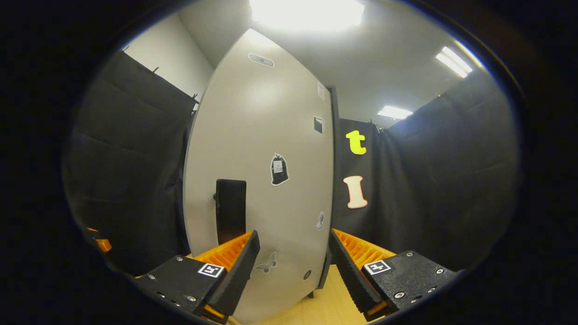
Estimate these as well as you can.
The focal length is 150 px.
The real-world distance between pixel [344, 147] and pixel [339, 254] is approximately 129 cm.
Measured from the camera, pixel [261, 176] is 20 cm away.
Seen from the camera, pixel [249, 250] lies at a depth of 11 cm.
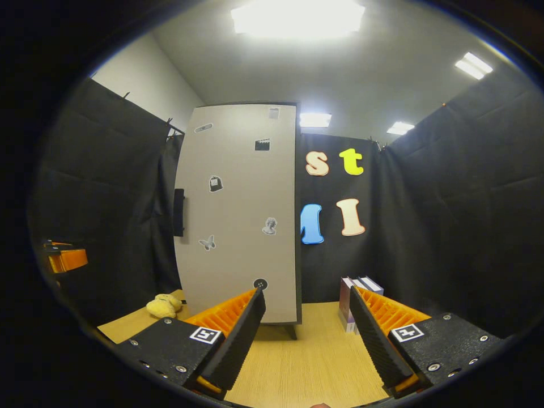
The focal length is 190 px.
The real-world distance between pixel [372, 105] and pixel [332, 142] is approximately 163 cm.
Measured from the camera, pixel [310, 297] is 100 cm away.
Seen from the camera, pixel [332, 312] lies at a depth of 61 cm.
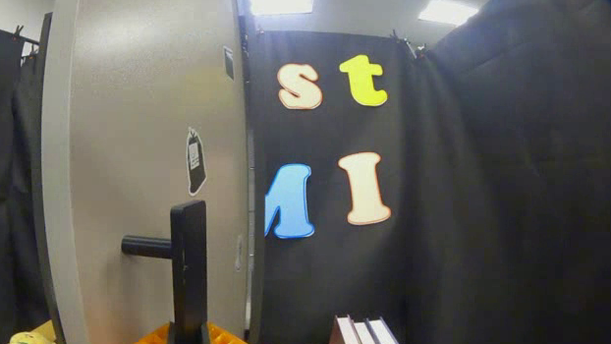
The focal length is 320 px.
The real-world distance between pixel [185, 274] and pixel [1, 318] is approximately 109 cm.
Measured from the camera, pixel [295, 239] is 111 cm away.
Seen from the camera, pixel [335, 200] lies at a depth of 117 cm.
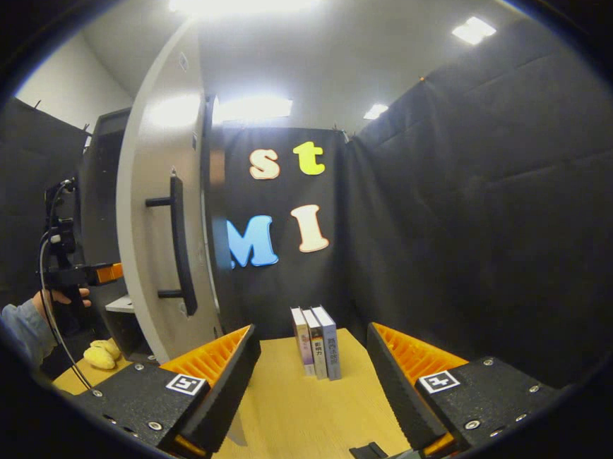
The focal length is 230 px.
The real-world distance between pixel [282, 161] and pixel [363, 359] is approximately 127 cm.
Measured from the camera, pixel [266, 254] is 116 cm away.
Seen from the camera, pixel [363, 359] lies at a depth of 56 cm.
